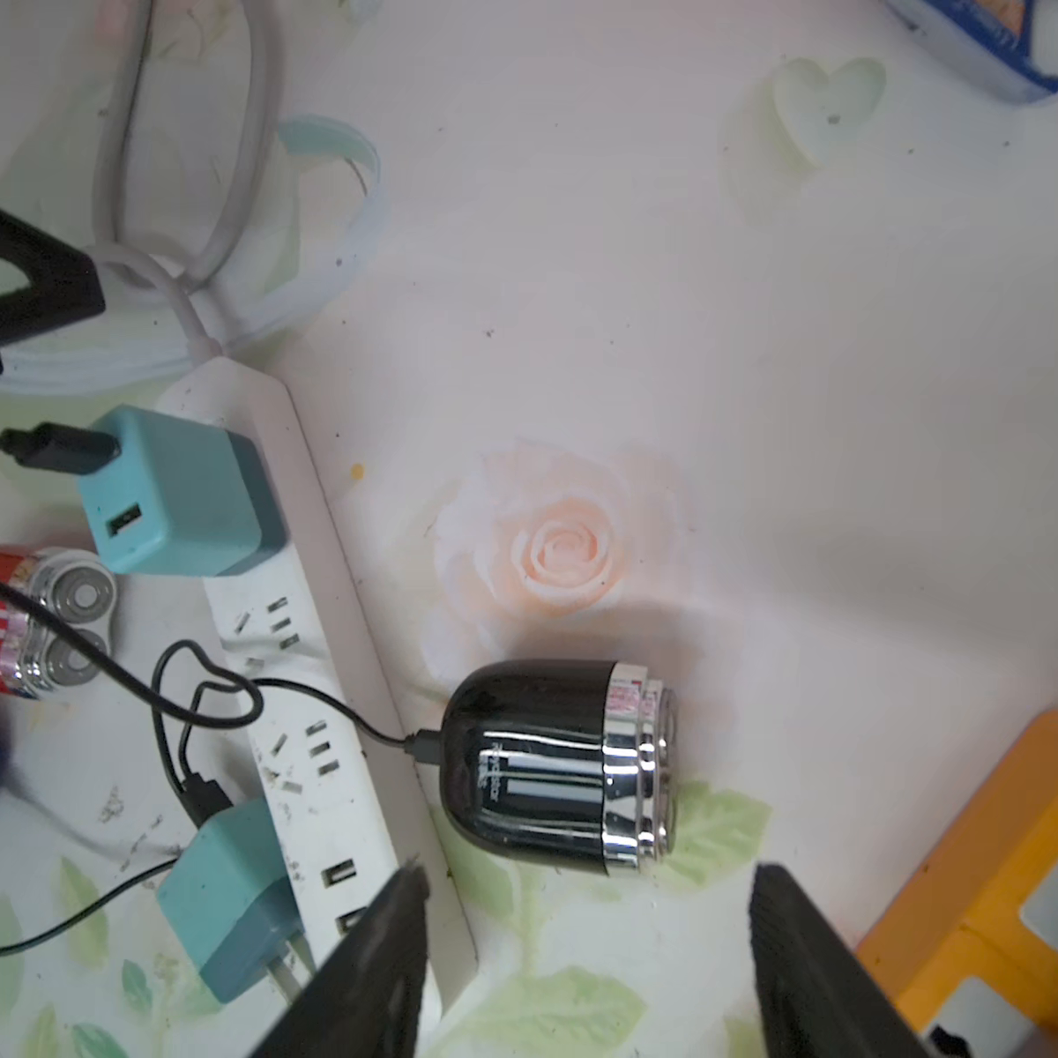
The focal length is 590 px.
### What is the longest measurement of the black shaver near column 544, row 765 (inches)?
The longest visible dimension of the black shaver near column 544, row 765 is 3.0 inches.

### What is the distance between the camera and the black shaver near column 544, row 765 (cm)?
The camera sees the black shaver near column 544, row 765 at a depth of 16.7 centimeters.

